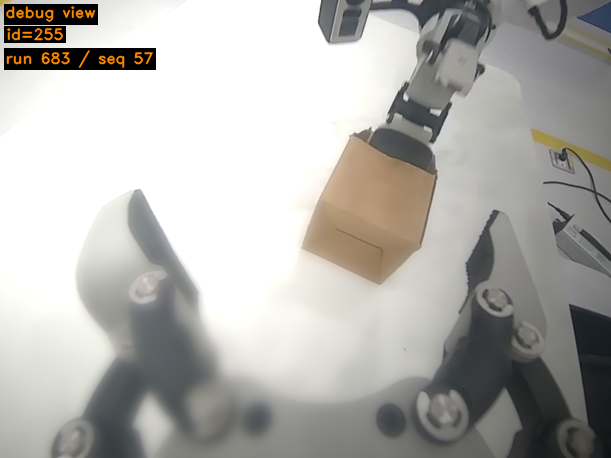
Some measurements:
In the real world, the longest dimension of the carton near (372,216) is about 13.6 centimeters.
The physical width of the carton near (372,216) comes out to 8.1 centimeters.
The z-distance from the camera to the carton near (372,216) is 23.1 centimeters.
